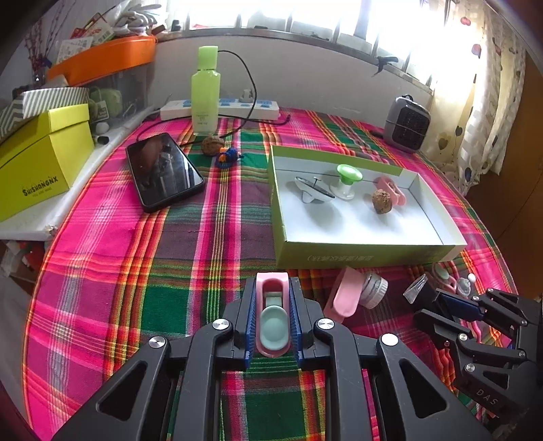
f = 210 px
How far apart are the spot at (163, 156) and the spot at (164, 351) in real space, point to point (millimeters)?
Roughly 248 mm.
How far apart are the spot at (104, 201) and the spot at (221, 196) in real space, point to point (millimeters)?
Roughly 150 mm.
How far apart are the spot at (393, 122) and the spot at (286, 254) in real space, point to point (millimeters)?
Roughly 451 mm.
At what distance from the camera does the spot at (163, 156) appear (millimeters)?
It's about 236 mm away.
Now determine: the spot at (221, 196) or the spot at (393, 122), which is farther from the camera?
The spot at (393, 122) sits farther back.
Tell me how far into the scene the spot at (286, 254) sits, measured from the camera. [millimeters]
It's roughly 151 mm from the lens.
How far into the scene is the spot at (164, 351), counting from the camera (millimeters)?
Approximately 60 mm.
For this image, determine the depth of the spot at (147, 170). [millimeters]
Approximately 216 mm.
